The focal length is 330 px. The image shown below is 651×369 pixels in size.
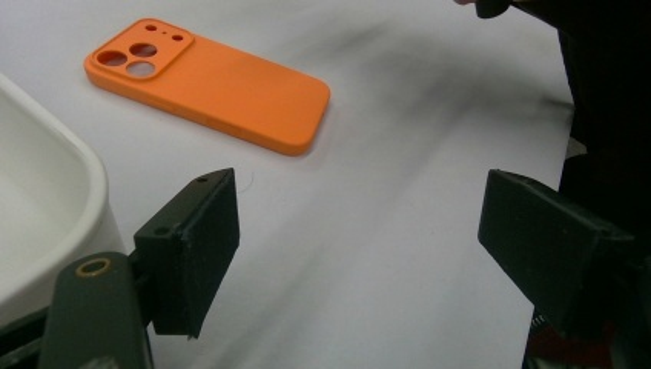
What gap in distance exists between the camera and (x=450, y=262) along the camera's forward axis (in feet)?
0.65

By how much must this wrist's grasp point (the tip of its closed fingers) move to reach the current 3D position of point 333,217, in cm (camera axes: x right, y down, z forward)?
(-0.5, 1.2, 8.3)

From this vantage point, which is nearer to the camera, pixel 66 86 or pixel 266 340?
pixel 266 340

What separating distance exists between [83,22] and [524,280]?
12.48 inches

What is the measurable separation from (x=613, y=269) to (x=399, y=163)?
16.8cm

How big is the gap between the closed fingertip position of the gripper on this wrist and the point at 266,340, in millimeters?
80

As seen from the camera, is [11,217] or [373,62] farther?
[373,62]

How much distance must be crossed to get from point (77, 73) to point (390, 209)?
221 mm

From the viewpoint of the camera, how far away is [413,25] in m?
0.37

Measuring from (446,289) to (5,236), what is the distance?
0.705 ft

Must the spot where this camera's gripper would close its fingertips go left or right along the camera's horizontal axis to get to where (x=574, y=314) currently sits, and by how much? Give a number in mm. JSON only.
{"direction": "right", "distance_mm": 48}

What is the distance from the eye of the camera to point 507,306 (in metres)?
0.19

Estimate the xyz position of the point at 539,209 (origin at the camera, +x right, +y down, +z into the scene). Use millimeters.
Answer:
(56, 7, 87)

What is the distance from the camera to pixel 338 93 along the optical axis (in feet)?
0.88

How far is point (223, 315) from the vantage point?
0.15 metres

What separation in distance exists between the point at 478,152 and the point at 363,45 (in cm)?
14.9

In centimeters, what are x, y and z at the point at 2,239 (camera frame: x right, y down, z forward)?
(-14.0, 2.3, 14.3)

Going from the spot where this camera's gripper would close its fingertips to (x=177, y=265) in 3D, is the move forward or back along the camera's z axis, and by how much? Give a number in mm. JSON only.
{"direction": "back", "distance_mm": 50}

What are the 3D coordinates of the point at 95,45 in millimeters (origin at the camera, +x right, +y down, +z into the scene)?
(-163, -99, 234)

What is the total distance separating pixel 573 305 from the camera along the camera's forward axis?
0.08 metres

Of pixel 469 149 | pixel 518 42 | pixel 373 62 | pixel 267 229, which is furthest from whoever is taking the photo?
pixel 518 42

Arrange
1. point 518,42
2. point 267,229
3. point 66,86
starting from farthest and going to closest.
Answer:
point 518,42
point 66,86
point 267,229

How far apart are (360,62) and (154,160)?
197 millimetres

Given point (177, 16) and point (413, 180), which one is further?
point (177, 16)

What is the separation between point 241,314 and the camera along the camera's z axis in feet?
0.50

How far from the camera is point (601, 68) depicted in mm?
279

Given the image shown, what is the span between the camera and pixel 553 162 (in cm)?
28.3
